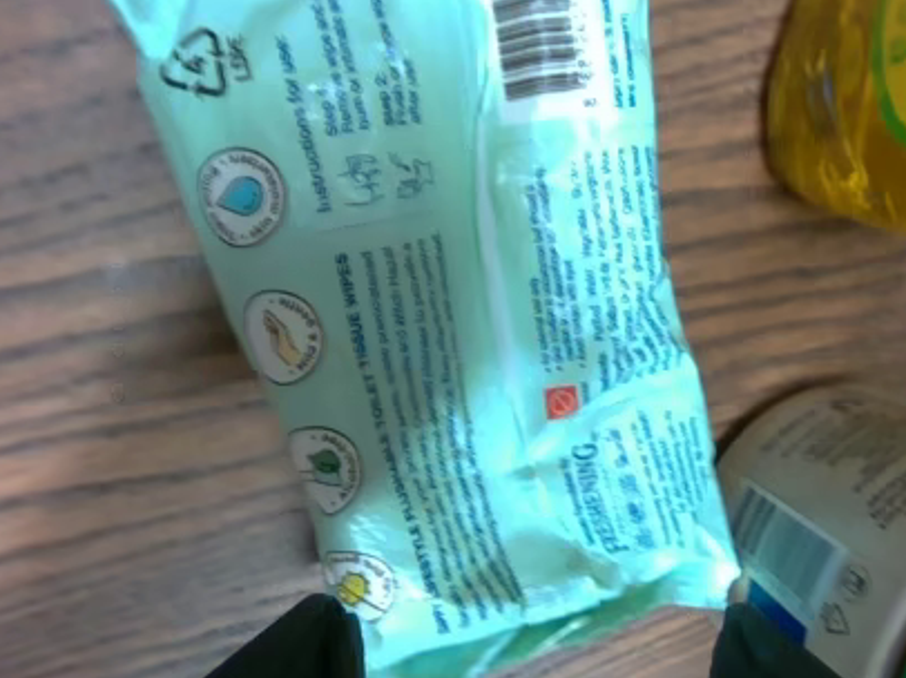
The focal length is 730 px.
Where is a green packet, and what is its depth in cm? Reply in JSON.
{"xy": [402, 119], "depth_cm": 9.3}
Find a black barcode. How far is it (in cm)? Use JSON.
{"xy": [545, 63], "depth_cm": 10.0}
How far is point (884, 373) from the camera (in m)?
0.17
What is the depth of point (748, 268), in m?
0.15
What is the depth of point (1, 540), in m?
0.12
